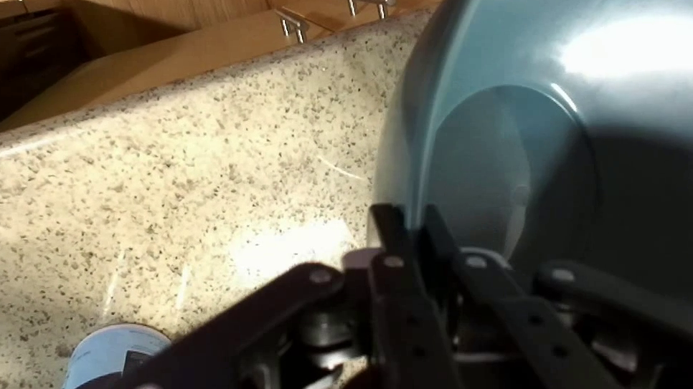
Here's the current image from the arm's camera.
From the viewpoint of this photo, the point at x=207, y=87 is 34.8 centimetres away.
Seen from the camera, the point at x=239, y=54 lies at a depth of 63.0 centimetres.
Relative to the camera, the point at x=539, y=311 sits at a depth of 10.3 centimetres.
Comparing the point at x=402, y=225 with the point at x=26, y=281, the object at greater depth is the point at x=26, y=281.
